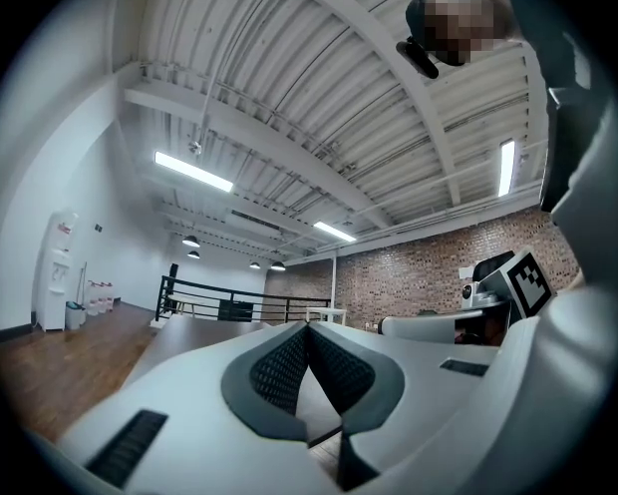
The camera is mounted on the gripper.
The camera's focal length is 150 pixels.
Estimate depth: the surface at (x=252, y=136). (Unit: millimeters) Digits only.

1493

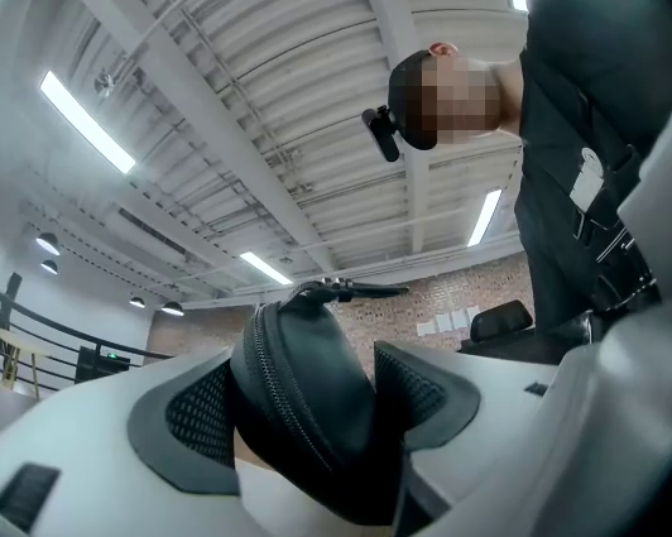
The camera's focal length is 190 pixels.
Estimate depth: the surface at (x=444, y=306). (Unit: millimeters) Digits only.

3442

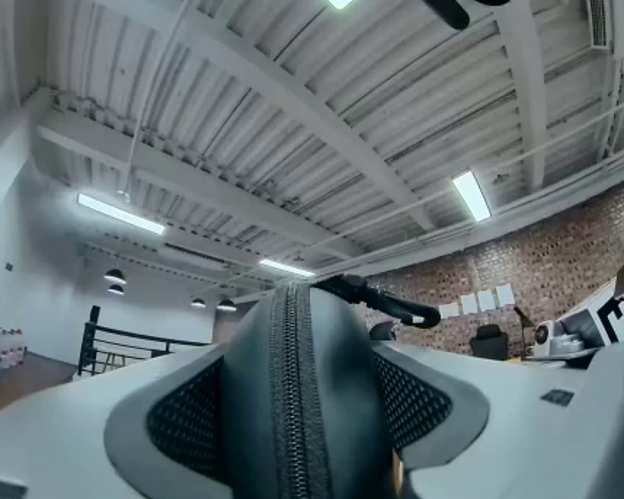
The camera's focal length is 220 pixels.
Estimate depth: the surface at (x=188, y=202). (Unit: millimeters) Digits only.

3200

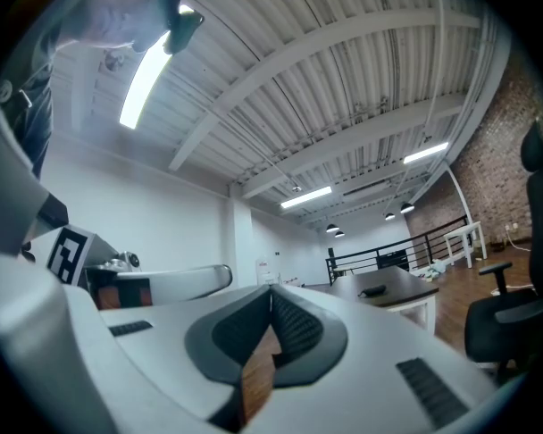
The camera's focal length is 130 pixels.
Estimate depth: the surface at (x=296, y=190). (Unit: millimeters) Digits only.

2826

